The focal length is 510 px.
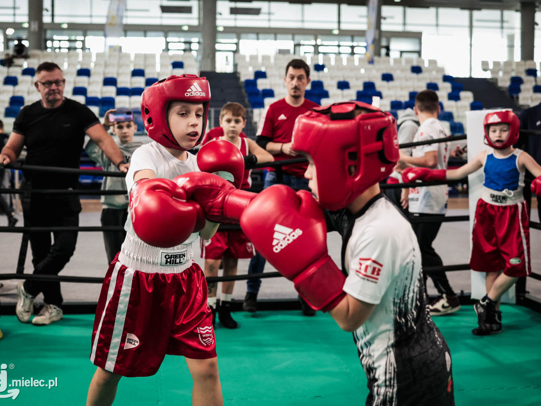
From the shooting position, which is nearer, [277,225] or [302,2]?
[277,225]

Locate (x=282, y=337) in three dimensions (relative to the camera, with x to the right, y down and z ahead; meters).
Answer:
(0.07, 0.77, 2.90)

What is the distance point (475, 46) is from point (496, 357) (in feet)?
64.5

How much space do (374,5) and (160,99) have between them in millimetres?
14391

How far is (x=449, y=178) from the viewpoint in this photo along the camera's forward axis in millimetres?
3064

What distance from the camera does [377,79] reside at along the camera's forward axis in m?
14.0

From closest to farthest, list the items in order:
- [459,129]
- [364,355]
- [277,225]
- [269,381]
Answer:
[277,225]
[364,355]
[269,381]
[459,129]

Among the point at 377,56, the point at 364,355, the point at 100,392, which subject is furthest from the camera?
the point at 377,56

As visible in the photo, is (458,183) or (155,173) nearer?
(155,173)

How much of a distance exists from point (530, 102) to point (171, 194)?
15420mm

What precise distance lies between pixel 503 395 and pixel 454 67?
1901 centimetres

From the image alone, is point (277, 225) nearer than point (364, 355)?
Yes

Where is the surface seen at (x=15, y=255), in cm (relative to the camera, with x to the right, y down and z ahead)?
(-253, 52, 502)

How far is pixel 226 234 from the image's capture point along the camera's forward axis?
10.4ft

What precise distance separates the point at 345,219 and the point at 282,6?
19.7 m

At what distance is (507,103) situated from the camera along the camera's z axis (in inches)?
569

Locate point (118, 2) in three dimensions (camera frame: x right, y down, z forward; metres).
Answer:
(-3.75, -4.95, 12.52)

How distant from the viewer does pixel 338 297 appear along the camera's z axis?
3.29 feet

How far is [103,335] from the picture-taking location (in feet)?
5.16

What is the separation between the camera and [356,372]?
2.44 m

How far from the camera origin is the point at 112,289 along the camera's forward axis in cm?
160

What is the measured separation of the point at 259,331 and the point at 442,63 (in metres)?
18.7

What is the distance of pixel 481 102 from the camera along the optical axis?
566 inches
